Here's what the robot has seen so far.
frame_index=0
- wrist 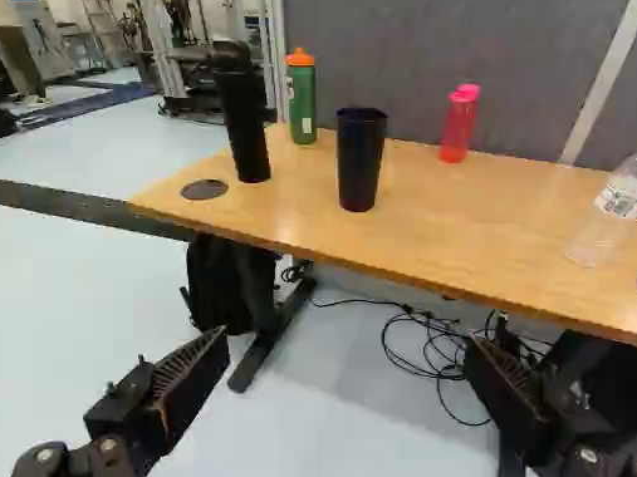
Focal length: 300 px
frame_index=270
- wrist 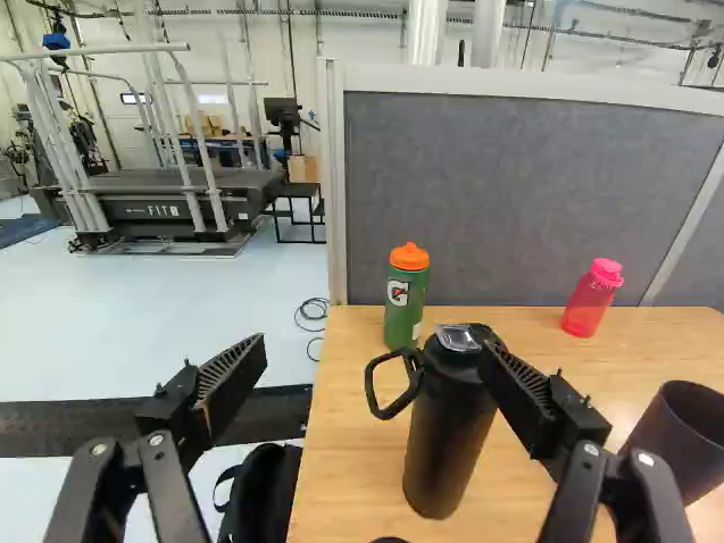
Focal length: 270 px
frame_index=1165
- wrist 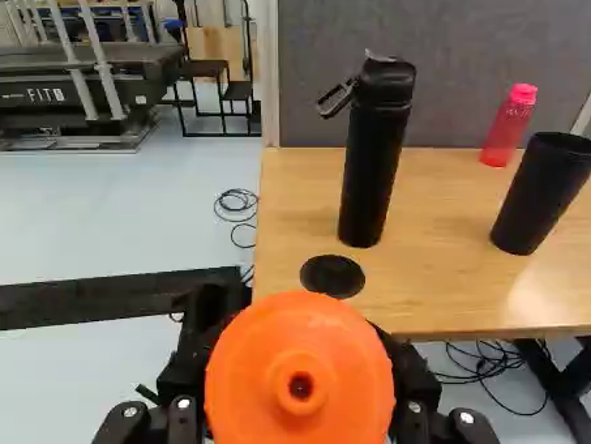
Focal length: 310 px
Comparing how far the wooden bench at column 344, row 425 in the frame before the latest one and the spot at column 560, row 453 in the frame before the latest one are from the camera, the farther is the wooden bench at column 344, row 425 in the frame before the latest one.
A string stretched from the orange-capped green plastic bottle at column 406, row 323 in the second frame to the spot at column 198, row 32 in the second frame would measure 6.07 m.
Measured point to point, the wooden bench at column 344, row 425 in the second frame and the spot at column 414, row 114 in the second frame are 0.55 m apart.
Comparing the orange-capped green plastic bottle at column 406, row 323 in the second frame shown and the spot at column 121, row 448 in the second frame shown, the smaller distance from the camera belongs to the spot at column 121, row 448 in the second frame shown.
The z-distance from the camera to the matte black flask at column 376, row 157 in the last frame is 0.41 m.
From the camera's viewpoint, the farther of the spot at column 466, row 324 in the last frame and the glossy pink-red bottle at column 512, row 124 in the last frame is the glossy pink-red bottle at column 512, row 124 in the last frame.
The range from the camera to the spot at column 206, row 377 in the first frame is 0.15 m.
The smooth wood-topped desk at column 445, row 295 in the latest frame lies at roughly 0.41 m from the camera.
